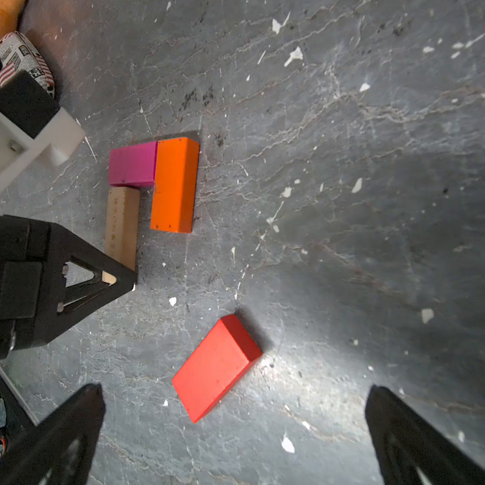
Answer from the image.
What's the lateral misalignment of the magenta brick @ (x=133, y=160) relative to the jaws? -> Left: 0.084 m
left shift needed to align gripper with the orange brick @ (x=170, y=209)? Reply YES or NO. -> YES
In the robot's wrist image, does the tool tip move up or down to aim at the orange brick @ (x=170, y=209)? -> Up
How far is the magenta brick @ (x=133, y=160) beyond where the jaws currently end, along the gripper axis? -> ~0.154 m
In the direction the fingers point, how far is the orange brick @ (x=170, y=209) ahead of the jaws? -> ~0.114 m
